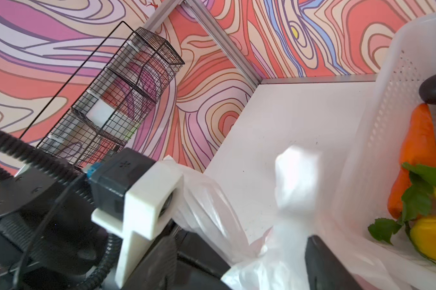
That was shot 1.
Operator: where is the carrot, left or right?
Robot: Right.
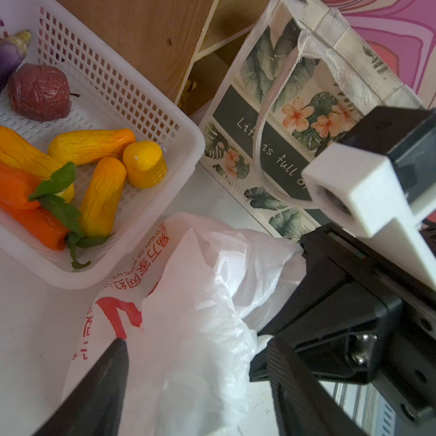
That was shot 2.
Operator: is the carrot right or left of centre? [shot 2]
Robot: Left.
